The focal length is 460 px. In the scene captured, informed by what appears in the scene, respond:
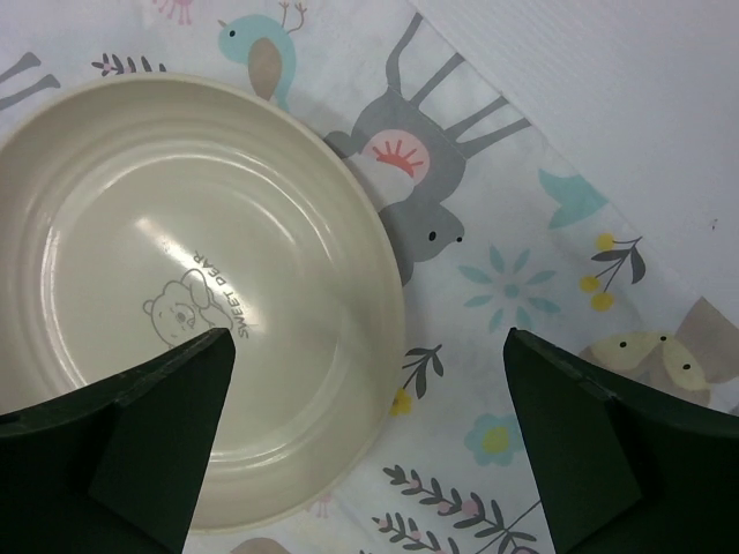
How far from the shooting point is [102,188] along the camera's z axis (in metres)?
0.218

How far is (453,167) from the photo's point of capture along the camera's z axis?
7.50 inches

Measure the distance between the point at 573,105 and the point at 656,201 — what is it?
51mm

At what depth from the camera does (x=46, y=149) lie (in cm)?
21.9

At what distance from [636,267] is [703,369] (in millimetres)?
51

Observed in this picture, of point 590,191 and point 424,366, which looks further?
point 424,366

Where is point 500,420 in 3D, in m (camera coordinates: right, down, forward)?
(0.060, 0.065, 0.201)

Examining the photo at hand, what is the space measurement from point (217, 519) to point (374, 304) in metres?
0.136

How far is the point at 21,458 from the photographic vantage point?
6.1cm

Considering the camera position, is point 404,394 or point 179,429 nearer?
point 179,429

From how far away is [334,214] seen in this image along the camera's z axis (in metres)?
0.201

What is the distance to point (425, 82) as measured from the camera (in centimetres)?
18.8

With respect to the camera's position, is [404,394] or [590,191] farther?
[404,394]

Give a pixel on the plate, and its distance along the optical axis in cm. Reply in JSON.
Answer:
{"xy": [173, 287], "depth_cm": 21.9}

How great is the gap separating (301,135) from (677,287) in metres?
0.167

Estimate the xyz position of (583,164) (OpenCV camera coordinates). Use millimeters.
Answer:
(88, -45, 182)

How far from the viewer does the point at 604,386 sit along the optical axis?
0.092 meters

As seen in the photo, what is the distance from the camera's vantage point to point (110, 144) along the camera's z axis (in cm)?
21.4
